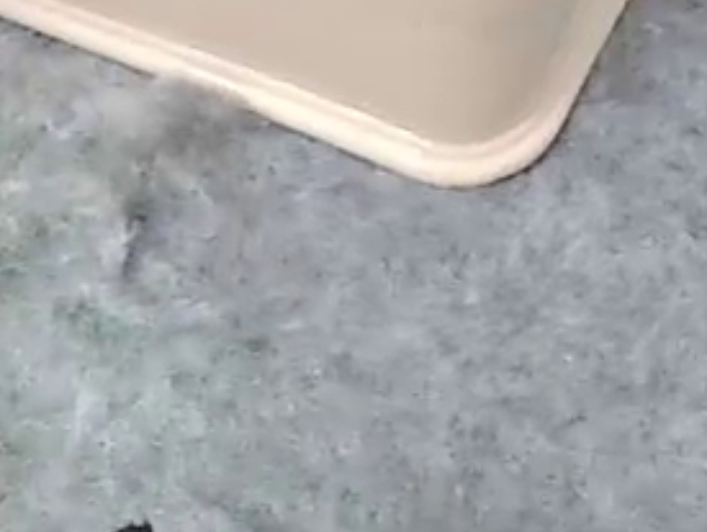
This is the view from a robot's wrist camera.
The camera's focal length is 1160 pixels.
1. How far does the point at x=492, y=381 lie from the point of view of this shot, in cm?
18.3 cm from the camera.
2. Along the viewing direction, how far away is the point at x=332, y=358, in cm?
18.4 cm, roughly.
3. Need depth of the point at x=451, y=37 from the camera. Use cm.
It's about 17.6 cm away.
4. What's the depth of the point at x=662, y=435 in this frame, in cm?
17.8 cm or so.
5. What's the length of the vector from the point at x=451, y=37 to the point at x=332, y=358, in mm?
It comes to 51 mm.
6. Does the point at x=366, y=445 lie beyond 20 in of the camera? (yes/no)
No.
